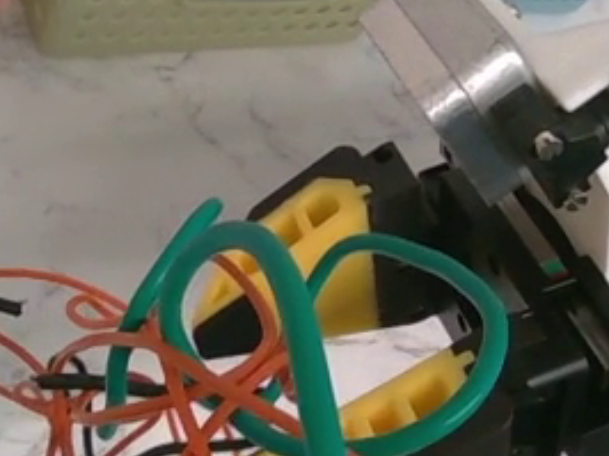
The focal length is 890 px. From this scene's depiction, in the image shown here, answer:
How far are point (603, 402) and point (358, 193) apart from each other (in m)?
0.087

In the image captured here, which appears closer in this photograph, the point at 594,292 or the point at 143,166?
the point at 594,292

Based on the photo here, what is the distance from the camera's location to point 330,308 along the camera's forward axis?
0.264 m

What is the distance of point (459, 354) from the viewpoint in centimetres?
20.9

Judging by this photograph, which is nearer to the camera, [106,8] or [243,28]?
[106,8]

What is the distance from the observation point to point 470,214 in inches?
9.21

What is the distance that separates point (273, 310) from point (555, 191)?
92mm

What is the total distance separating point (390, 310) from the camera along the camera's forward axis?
0.898 ft

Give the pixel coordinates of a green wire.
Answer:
(310,324)

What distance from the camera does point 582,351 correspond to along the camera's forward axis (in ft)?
0.668

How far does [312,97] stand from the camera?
51.5cm

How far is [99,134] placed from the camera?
44.4 cm

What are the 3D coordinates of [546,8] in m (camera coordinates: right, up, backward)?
(0.172, 0.156, -0.635)

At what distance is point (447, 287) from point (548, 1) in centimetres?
41.9

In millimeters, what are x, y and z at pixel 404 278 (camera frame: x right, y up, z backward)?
(30, -15, -266)

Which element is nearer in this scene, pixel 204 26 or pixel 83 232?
pixel 83 232

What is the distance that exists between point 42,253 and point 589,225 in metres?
0.264

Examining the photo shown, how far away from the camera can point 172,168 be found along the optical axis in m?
0.453
